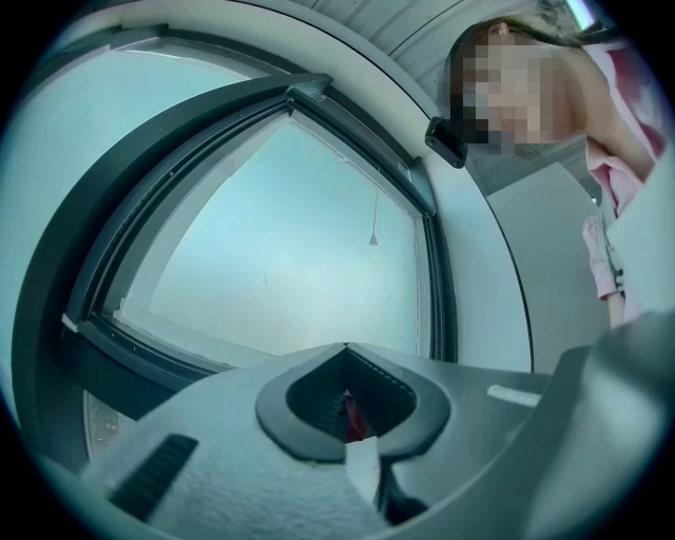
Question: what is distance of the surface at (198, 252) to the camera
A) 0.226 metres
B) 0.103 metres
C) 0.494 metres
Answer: A

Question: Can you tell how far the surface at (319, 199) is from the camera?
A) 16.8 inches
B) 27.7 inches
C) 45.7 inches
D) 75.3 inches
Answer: A

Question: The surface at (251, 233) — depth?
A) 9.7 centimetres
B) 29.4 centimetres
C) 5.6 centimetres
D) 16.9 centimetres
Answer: B

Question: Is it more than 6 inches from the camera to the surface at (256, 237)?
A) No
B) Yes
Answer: B

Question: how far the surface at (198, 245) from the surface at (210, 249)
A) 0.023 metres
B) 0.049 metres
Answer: A

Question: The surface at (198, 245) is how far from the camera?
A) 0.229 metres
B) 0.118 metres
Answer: A

